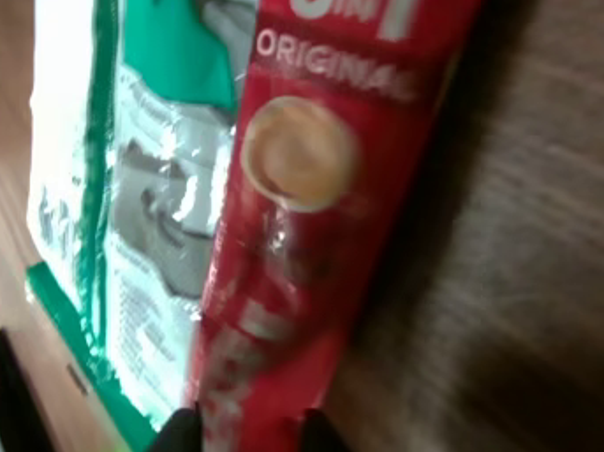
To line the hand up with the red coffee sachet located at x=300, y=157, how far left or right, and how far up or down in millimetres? 7 right / 46 up
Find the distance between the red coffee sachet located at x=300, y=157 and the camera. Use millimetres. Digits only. 83
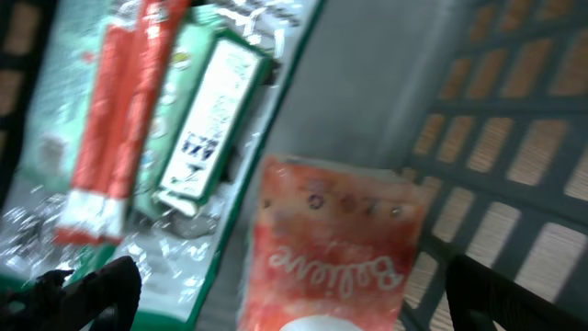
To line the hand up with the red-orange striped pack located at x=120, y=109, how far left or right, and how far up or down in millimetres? 86 left / 33 up
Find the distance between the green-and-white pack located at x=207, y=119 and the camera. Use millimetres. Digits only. 155
